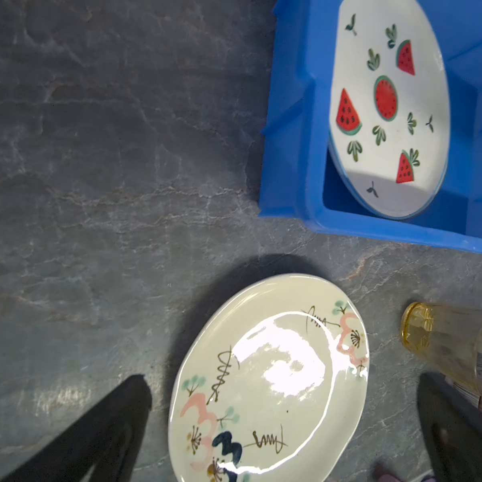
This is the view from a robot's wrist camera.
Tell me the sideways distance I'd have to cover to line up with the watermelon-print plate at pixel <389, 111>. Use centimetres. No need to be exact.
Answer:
12 cm right
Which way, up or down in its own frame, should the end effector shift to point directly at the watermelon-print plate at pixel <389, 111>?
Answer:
up
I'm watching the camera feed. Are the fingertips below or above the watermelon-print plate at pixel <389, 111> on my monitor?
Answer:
below
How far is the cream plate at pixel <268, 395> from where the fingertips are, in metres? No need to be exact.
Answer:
0.18 m
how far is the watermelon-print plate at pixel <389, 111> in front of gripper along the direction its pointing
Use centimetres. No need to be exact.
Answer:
24 cm
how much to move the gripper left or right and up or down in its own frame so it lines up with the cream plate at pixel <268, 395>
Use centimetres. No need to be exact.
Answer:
1 cm left and 15 cm down
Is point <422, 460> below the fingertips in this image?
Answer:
yes
